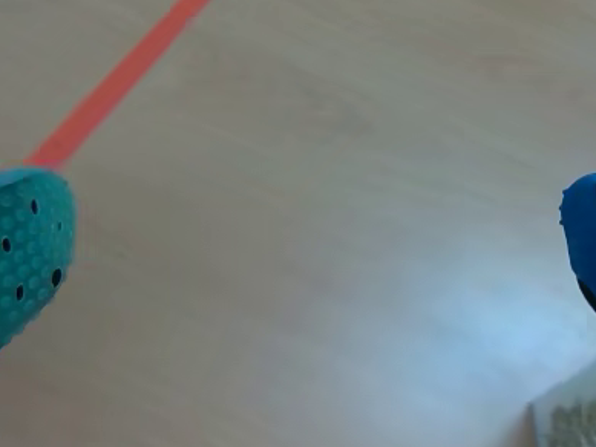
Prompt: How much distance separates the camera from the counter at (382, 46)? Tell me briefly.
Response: Looks like 17.2 inches.

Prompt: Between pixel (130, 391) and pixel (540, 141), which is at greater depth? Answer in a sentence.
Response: Pixel (540, 141) lies farther out.

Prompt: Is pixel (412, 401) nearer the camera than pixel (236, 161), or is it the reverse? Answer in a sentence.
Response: Pixel (412, 401) is closer.

